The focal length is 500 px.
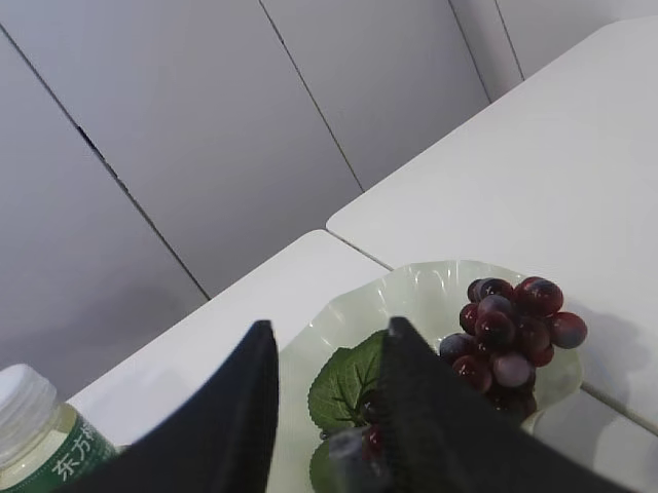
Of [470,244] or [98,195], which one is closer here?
[470,244]

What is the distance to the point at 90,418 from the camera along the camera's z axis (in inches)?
23.34

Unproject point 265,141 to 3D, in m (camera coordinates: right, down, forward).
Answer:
(-0.140, -0.184, 1.084)

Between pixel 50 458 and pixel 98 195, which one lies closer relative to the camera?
pixel 50 458

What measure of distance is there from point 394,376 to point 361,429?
0.852 feet

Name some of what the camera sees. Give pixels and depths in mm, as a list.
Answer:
- plate (411, 298): 411 mm
- bottle cap (26, 412): 200 mm

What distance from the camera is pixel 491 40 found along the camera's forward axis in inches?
46.38

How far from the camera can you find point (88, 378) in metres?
1.045

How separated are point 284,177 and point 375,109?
0.272m

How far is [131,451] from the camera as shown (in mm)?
69

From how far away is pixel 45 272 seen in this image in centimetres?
96.7

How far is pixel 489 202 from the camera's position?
55.8 centimetres

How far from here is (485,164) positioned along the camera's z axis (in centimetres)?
64.3

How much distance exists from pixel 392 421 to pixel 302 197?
104.6cm

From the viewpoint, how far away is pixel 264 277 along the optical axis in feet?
2.251

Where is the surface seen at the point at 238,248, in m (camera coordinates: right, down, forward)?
(-0.203, 0.047, 1.103)

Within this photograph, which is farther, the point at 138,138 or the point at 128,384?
the point at 138,138

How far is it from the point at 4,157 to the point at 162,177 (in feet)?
0.882
